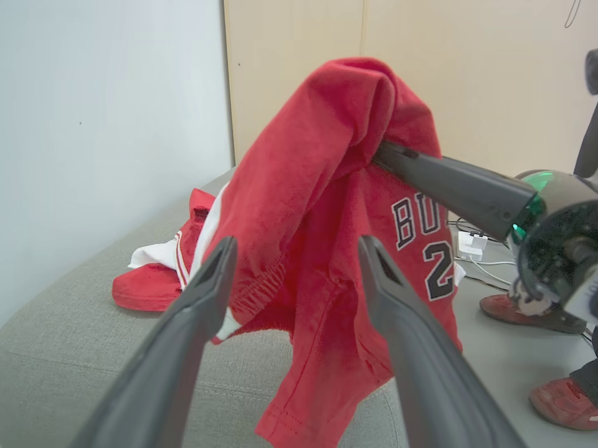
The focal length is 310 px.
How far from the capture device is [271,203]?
14.2 centimetres

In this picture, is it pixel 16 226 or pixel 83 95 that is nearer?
pixel 16 226

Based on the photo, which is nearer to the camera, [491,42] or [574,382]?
[574,382]

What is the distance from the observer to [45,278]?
53.2 cm

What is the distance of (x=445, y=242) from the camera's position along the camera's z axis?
0.170 meters

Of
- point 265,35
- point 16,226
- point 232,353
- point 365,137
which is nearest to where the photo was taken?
point 365,137

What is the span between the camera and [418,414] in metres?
0.067

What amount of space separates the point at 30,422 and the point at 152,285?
20.8 cm

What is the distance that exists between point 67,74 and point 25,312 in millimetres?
442

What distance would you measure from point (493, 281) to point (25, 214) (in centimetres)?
127.7

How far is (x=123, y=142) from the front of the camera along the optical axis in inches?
28.04

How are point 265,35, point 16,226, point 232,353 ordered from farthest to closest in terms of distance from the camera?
point 265,35
point 16,226
point 232,353

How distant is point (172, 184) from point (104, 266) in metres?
0.497

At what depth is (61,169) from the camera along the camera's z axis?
560 mm

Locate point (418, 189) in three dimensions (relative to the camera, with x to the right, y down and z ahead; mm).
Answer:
(63, -18, 163)

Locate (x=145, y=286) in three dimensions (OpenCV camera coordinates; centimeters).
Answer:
(-19.5, 8.0, 37.9)

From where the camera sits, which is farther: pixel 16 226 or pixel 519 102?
pixel 519 102

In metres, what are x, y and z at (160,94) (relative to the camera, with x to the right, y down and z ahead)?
(-0.377, -0.352, 0.829)

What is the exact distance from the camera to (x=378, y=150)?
17.3 centimetres

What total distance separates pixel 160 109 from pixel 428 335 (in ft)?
3.036

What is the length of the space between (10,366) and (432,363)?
18.57 inches

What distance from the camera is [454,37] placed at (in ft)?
3.674

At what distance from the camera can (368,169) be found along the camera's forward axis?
0.574 feet
